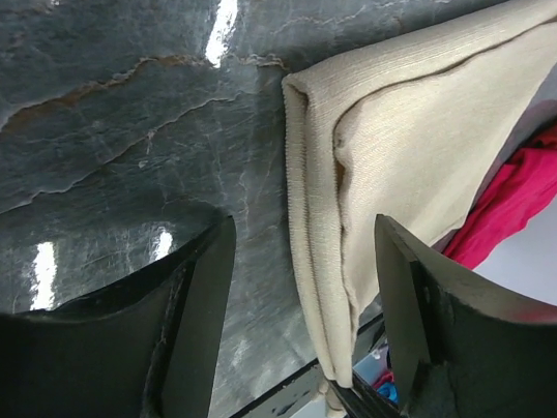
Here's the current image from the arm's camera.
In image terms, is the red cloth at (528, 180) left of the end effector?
no
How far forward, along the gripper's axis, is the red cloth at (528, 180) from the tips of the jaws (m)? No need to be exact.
roughly 0.19 metres
